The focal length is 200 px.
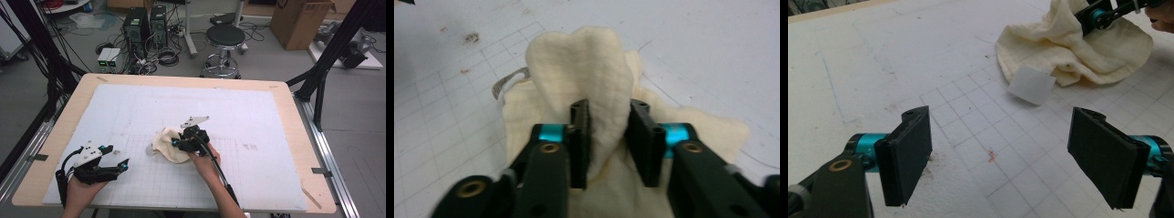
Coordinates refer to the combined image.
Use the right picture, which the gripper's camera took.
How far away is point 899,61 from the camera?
0.796 feet

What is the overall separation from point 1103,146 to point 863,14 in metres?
0.395

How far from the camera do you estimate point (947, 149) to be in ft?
0.534

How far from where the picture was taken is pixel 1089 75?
0.206 metres

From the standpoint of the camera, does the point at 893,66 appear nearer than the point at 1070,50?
No

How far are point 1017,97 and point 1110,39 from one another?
0.126 meters

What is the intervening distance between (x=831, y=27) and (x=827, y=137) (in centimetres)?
21.9

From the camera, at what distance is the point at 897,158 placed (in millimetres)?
69

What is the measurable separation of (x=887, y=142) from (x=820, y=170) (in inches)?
0.81

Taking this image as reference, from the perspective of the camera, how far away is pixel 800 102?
0.196 meters

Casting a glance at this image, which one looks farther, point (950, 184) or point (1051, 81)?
point (1051, 81)

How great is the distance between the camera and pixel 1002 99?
0.201 metres

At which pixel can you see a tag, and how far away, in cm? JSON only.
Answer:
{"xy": [1031, 85], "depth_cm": 19.3}

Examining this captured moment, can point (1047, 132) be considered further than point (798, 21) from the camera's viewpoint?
No

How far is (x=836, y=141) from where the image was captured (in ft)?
0.546

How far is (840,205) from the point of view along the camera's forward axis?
0.048 m

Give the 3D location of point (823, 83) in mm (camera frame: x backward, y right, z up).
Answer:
(-215, -172, 28)

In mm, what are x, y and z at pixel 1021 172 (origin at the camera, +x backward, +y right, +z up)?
(-151, 31, -48)
